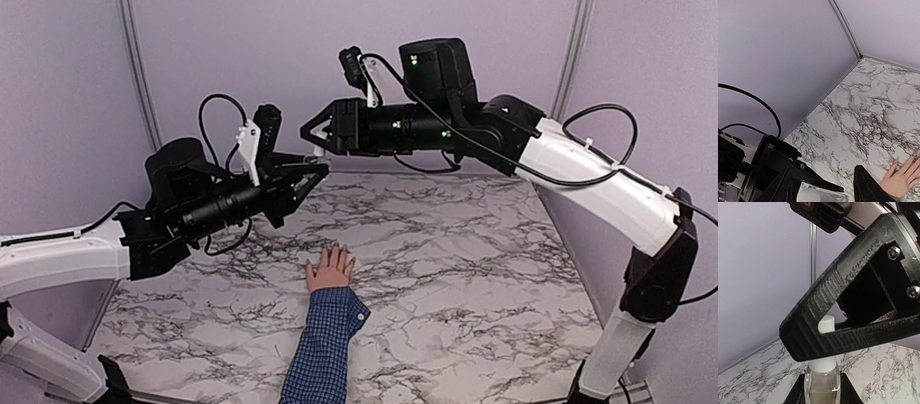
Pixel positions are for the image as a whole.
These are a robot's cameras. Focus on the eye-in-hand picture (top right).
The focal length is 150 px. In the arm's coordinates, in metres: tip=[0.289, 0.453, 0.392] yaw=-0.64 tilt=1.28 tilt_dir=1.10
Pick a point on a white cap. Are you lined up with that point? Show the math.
White cap: at (814, 195)
Going straight down, the gripper lands at: (884, 197)
Error right in the picture ≈ 0.000 m
Error up in the picture ≈ -0.018 m
Picture right, in the arm's axes = (cos(yaw), sin(yaw)) = (cos(-0.64), sin(-0.64)) = (0.802, -0.597)
Picture up, in the arm's axes = (-sin(yaw), cos(yaw)) = (0.597, 0.802)
Move = error right × picture right + error up × picture up = 0.000 × (0.802, -0.597) + (-0.018) × (0.597, 0.802) = (-0.011, -0.014) m
New position = tip + move = (0.289, 0.453) + (-0.011, -0.014) = (0.278, 0.439) m
Distance to move = √((-0.011)² + (-0.014)²) = 0.018 m
Lined up (within 0.02 m)? 0.018 < 0.02, so yes
